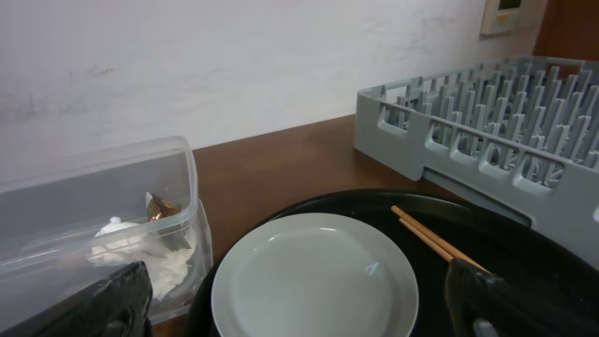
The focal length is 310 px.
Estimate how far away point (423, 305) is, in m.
0.272
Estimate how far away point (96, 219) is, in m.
0.399
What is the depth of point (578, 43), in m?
0.812
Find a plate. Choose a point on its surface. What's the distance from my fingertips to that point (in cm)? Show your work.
Where the fingertips would meet: at (297, 277), depth ≈ 9.5 cm
Plate: at (314, 279), depth ≈ 30.5 cm
Ahead = object depth − fingertip depth = 30.5 − 9.5 = 21.0 cm
Right of the fingertips ≈ 1.6 cm
Down from the fingertips ≈ 7.7 cm
Distance = √(ahead² + right² + down²) = √(21.0² + 1.6² + 7.7²) = 22.4 cm
